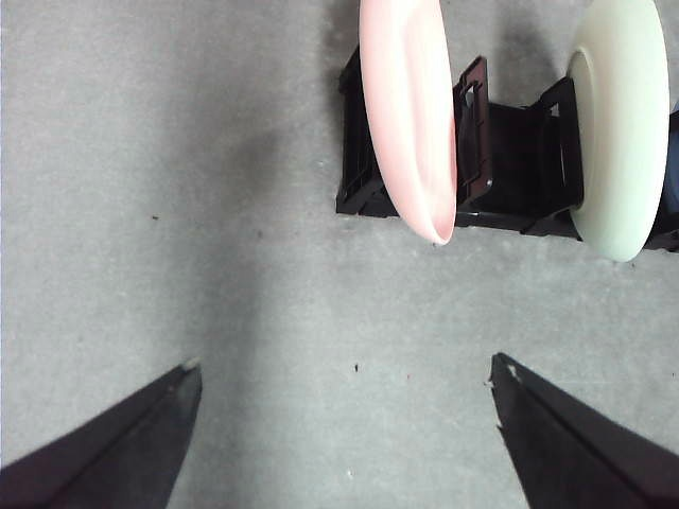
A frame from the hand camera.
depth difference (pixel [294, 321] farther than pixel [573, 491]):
0.269 meters.
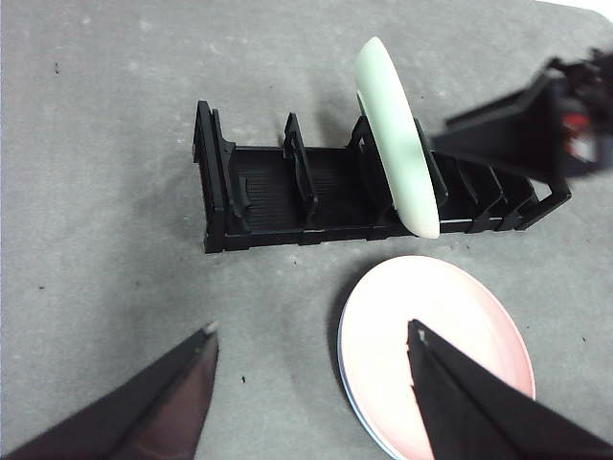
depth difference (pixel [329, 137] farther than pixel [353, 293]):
0.130 meters.
